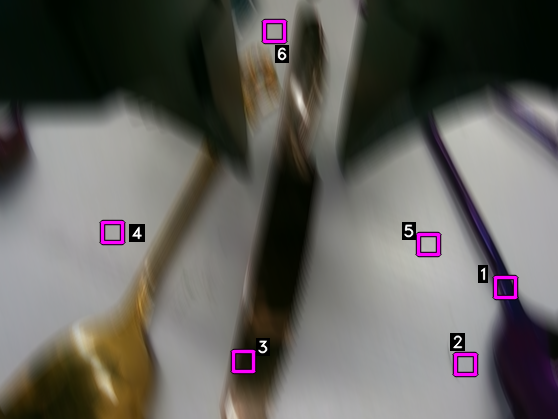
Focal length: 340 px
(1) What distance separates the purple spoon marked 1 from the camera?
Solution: Approx. 4.8 inches
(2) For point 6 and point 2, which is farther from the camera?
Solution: Point 6
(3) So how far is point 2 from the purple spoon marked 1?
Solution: Approx. 1.2 inches
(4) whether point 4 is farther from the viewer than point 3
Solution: Yes
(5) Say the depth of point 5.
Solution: Approx. 5.2 inches
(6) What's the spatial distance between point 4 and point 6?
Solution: Approx. 5.4 inches
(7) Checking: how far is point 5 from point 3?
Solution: Approx. 3.2 inches
